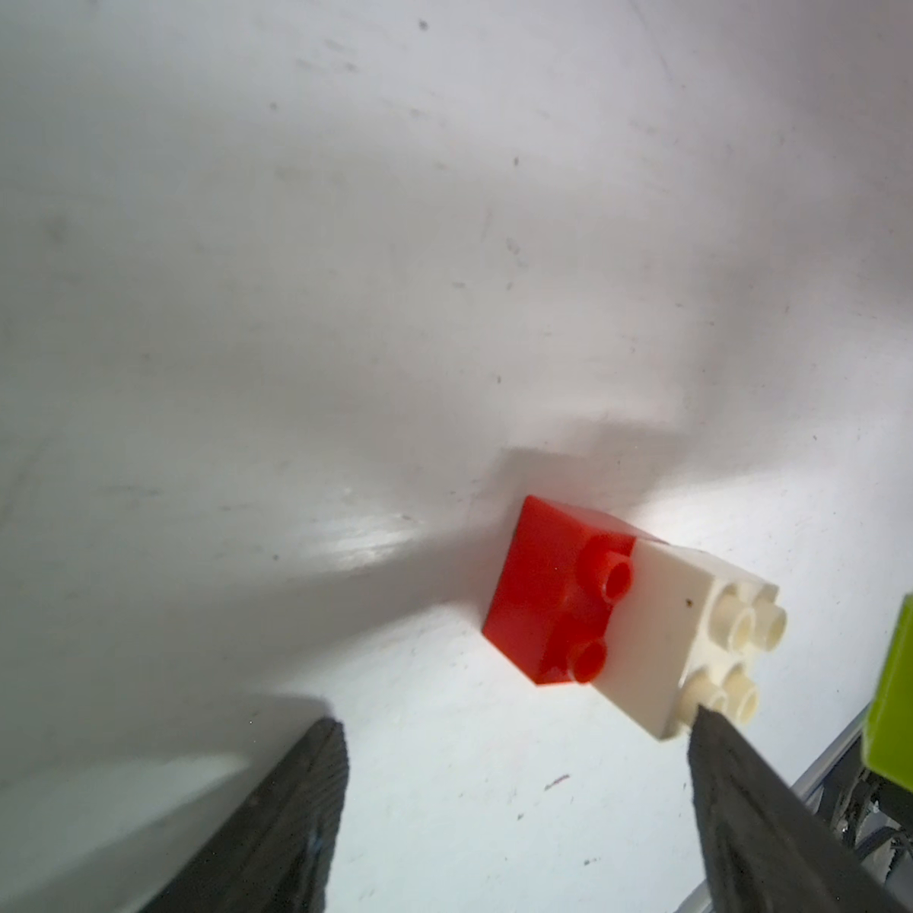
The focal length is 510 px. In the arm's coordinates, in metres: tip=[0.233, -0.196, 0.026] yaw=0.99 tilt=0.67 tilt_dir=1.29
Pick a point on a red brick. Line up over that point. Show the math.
Red brick: at (549, 591)
Going straight down, the gripper lands at: (464, 675)
Gap right in the image ≈ 0.012 m
Gap up in the image ≈ 0.021 m
Image right, in the arm's axes = (cos(yaw), sin(yaw)) = (cos(0.99), sin(0.99)) = (0.549, 0.836)
Image up, in the arm's axes = (-sin(yaw), cos(yaw)) = (-0.836, 0.549)
Move = gap right × image right + gap up × image up = 0.012 × (0.549, 0.836) + 0.021 × (-0.836, 0.549) = (-0.011, 0.022) m
Target = tip + move = (0.233, -0.196) + (-0.011, 0.022) = (0.222, -0.174) m
Distance to move = √((-0.011)² + 0.022²) = 0.025 m
Lined up before moving (within 0.02 m)? 0.025 ≥ 0.02, so no
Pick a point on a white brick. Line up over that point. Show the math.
White brick: at (690, 633)
Going straight down, the gripper lands at: (464, 675)
Gap right in the image ≈ 0.028 m
Gap up in the image ≈ 0.017 m
Image right, in the arm's axes = (cos(yaw), sin(yaw)) = (cos(0.99), sin(0.99)) = (0.549, 0.836)
Image up, in the arm's axes = (-sin(yaw), cos(yaw)) = (-0.836, 0.549)
Move = gap right × image right + gap up × image up = 0.028 × (0.549, 0.836) + 0.017 × (-0.836, 0.549) = (0.001, 0.033) m
Target = tip + move = (0.233, -0.196) + (0.001, 0.033) = (0.234, -0.163) m
Distance to move = √(0.001² + 0.033²) = 0.033 m
Lined up before moving (within 0.02 m)? 0.033 ≥ 0.02, so no
